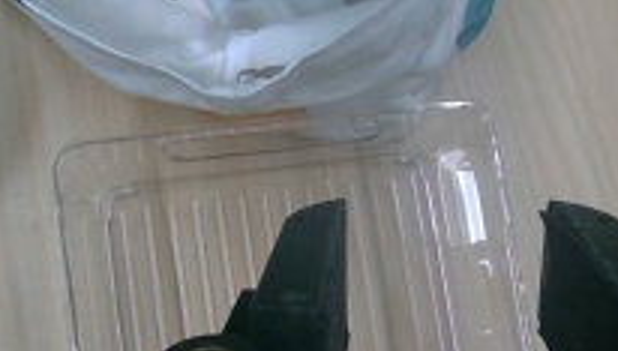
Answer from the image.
In the real scene, the spot at pixel (601,292) and the spot at pixel (136,289) are separated by 9.6 inches, point to point.
Relative to the spot at pixel (601,292), the spot at pixel (136,289) is further back by 8.4 inches.
Straight-line distance, the spot at pixel (469,196) to the spot at pixel (598,148): 3.1 inches.
The spot at pixel (598,148) lies at roughly 13.0 inches from the camera.
